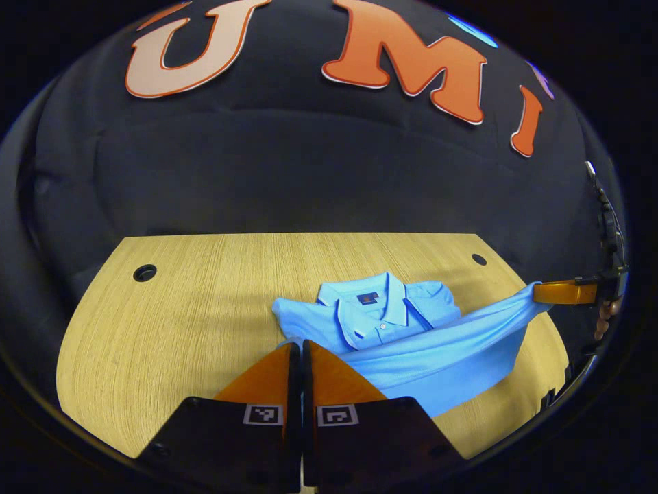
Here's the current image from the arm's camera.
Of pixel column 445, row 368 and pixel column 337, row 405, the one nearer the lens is pixel column 337, row 405.
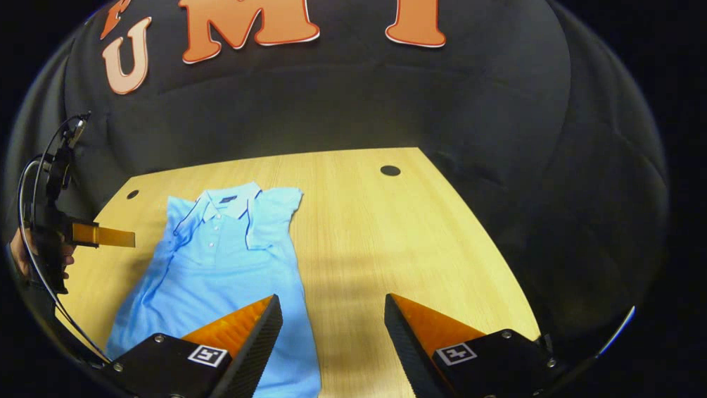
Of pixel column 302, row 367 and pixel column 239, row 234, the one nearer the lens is pixel column 302, row 367.
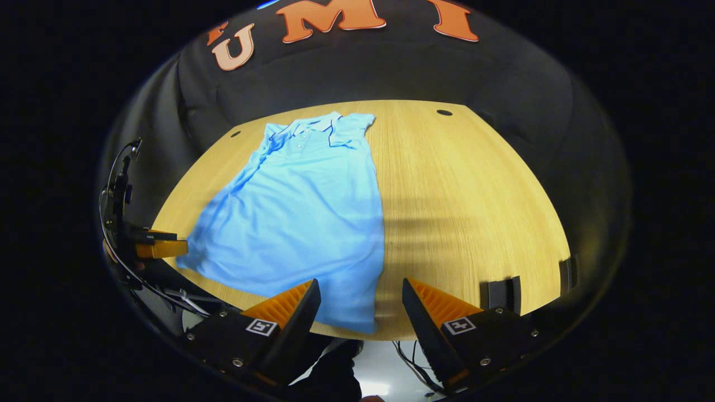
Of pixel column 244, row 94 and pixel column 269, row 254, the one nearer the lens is pixel column 269, row 254.
